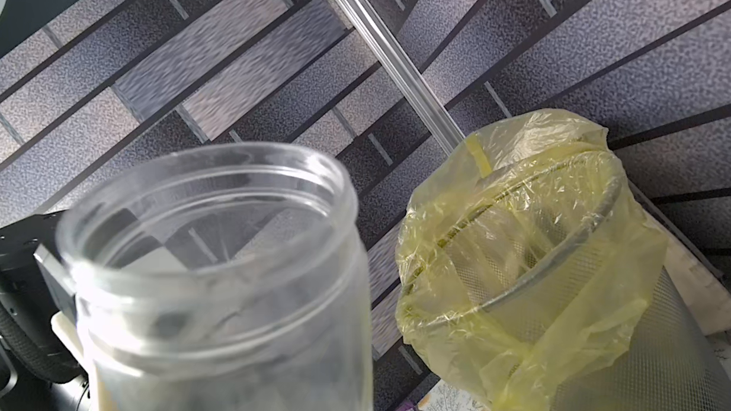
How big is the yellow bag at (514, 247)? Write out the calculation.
Real size ~ 26.1 cm
Opposite edges: (436, 170), (622, 355)
Size in pixels = sqrt((622 - 436)**2 + (355 - 170)**2) = 262 px
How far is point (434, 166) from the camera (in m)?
0.830
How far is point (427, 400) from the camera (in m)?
0.768
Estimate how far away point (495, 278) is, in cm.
49.8
